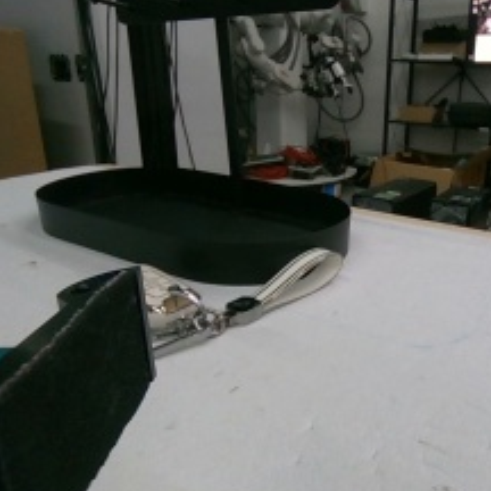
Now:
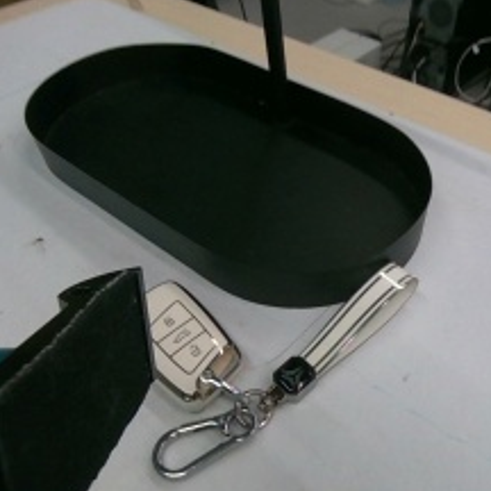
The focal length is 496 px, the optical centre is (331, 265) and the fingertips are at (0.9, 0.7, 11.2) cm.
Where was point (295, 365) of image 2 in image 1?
[243, 300]
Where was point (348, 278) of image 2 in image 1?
[285, 257]
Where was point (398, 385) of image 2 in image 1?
[329, 315]
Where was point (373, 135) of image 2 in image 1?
[307, 205]
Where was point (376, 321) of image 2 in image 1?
[309, 283]
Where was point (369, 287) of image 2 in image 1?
[302, 257]
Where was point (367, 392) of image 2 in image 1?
[303, 319]
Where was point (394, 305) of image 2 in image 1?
[324, 276]
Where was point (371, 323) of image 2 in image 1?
[306, 282]
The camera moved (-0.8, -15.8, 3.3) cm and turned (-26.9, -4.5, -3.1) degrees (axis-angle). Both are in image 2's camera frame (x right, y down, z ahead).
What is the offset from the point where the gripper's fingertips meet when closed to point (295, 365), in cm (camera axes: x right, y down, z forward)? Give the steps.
Match in image 1: (243, 300)
Lens distortion: small
Without the rotation = (243, 300) rotated by (26.9, 4.5, 3.1) degrees = (283, 53)
Shift in y = 53 - 365 = -312 px
Pixels from centre = 53 - 265 = -212 px
Depth = (focal length · move down - pixels from centre · move ahead) / shift = (496 · (-15.8) - (-212) · 3.3) / (-312) = (-7836.8 - (-699.6)) / (-312) = -7137.2 / (-312) = 22.9 cm
Right of the camera = (x - centre x) · depth / focal length = (295 - 331) · 22.9 / 496 = -1.7 cm
Down from the camera = (y - centre y) · depth / focal length = (365 - 265) · 22.9 / 496 = 4.6 cm
From the fingertips = (right, down, depth) - fingertips = (-1.7, 4.6, 22.9) - (0.9, 0.7, 11.2) = (-2.6, 3.9, 11.7) cm
Would closing now pinch that exact spot? no
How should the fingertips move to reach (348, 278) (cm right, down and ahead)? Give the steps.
Match in image 1: (285, 257)
Lens distortion: small
Without the rotation = (285, 257) rotated by (26.9, 4.5, 3.1) degrees = (329, 2)
Shift in y = 2 - 278 = -276 px
Pixels from centre = 2 - 265 = -263 px
Depth = (focal length · move down - pixels from centre · move ahead) / shift = (496 · (-15.8) - (-263) · 3.3) / (-276) = (-7836.8 - (-867.9)) / (-276) = -6968.9 / (-276) = 25.2 cm
Right of the camera = (x - centre x) · depth / focal length = (348 - 331) · 25.2 / 496 = 0.9 cm
Down from the camera = (y - centre y) · depth / focal length = (278 - 265) · 25.2 / 496 = 0.7 cm
From the fingertips = (right, down, depth) - fingertips = (0.9, 0.7, 25.2) - (0.9, 0.7, 11.2) = (0.0, 0.0, 14.0) cm
Would closing now pinch that exact spot? no
